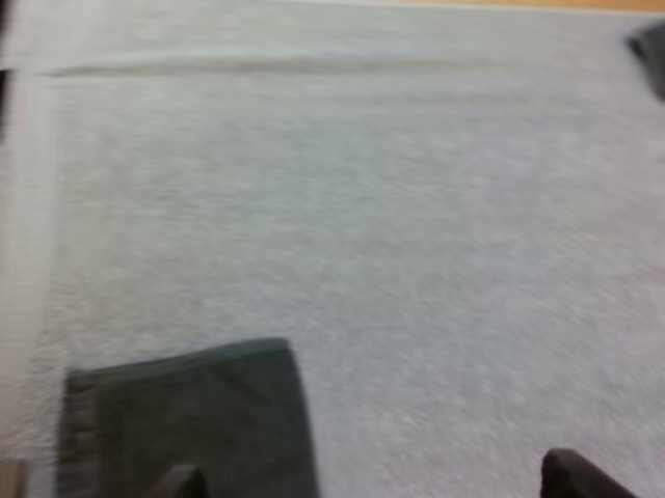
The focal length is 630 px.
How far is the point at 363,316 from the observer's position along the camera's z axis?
0.42 m

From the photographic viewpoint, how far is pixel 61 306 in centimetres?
39.3

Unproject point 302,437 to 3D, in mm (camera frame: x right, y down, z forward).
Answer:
(-24, 105, 376)

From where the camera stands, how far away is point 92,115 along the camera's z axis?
0.44m

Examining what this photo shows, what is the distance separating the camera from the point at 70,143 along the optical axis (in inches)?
17.01

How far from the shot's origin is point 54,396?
1.224ft

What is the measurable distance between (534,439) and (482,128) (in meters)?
0.23

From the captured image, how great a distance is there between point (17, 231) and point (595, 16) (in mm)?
471

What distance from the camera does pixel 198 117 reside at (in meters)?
0.45

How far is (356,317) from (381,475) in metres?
0.10

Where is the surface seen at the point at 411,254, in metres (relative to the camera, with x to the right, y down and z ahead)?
(0.047, -0.004, 0.437)

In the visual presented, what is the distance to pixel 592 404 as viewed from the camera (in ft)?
1.38

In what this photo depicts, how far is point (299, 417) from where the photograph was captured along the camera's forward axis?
1.247 feet

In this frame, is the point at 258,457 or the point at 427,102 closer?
the point at 258,457

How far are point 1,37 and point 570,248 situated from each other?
0.44m
